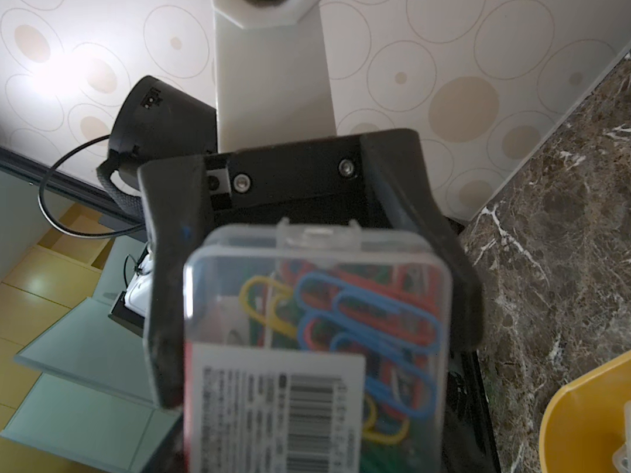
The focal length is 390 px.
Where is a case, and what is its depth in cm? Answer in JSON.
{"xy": [331, 301], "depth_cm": 7.1}
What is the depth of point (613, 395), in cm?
30.0
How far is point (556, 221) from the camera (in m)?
0.480
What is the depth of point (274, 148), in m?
0.144
